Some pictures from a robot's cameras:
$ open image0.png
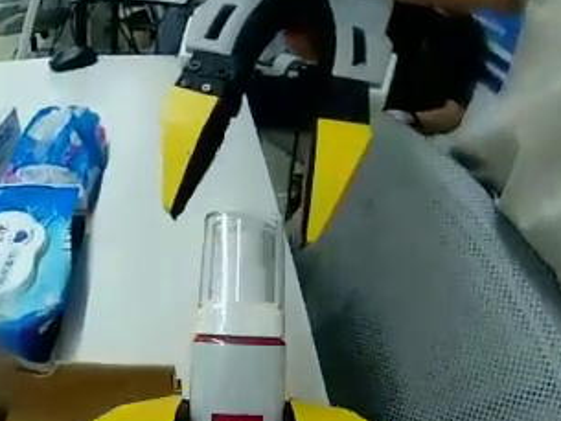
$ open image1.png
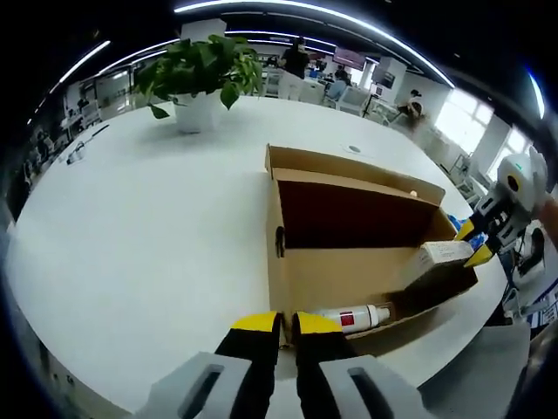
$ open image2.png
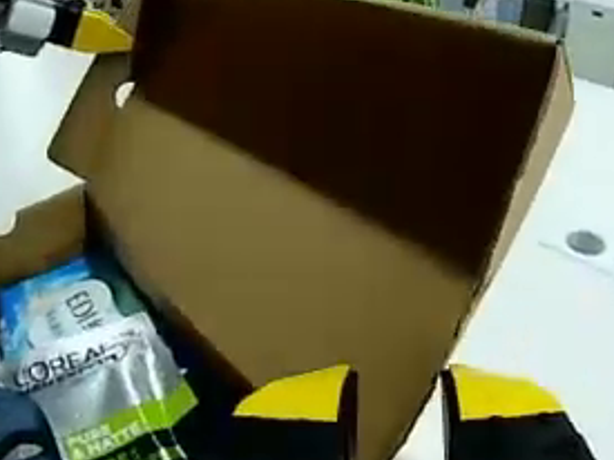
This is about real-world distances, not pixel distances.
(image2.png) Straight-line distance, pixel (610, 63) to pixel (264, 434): 312 cm.
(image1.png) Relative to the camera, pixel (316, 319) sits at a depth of 10 cm.
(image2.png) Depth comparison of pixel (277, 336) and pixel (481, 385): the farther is pixel (277, 336).
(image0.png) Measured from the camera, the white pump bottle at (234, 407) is 9 cm away.
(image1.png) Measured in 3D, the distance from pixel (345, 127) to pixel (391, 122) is 234 cm.
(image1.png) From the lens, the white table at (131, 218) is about 22 cm away.
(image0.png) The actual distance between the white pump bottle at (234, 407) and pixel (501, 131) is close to 26 cm.
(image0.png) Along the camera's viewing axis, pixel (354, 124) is 14 cm out.
